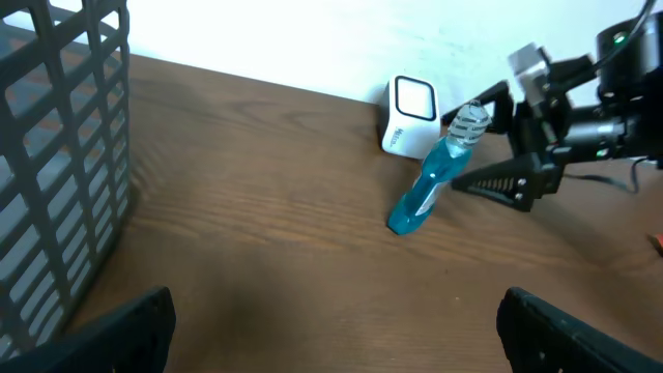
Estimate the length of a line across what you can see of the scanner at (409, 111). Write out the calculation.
Physical span ≈ 13.4 cm
Opposite edges: (403, 156), (414, 79)
Span in pixels = √((414 - 403)² + (156 - 79)²) = 78 px
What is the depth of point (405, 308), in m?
0.358
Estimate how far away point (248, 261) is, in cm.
34.8
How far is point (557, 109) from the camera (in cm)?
31.1
